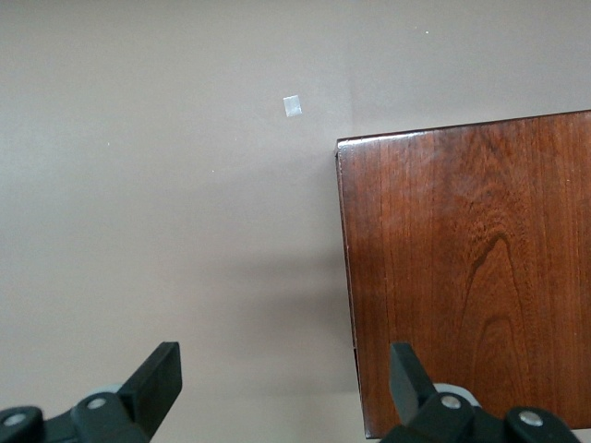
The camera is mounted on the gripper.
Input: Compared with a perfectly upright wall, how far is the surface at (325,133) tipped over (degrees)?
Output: 90
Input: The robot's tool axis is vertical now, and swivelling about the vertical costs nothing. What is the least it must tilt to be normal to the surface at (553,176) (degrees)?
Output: 1
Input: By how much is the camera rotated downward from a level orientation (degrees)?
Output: 81
